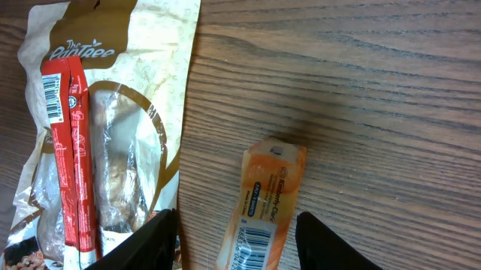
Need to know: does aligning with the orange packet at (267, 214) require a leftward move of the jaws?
no
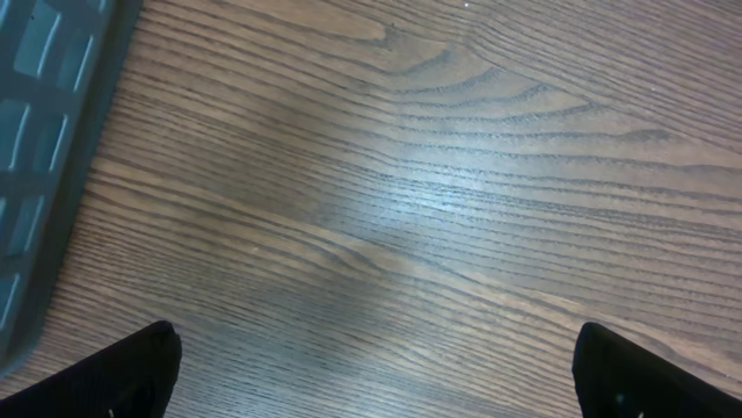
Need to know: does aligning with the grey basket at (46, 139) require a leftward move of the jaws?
yes
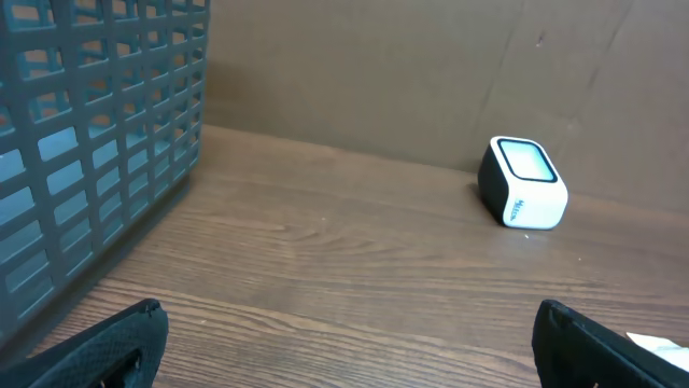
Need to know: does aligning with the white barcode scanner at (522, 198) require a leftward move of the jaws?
no
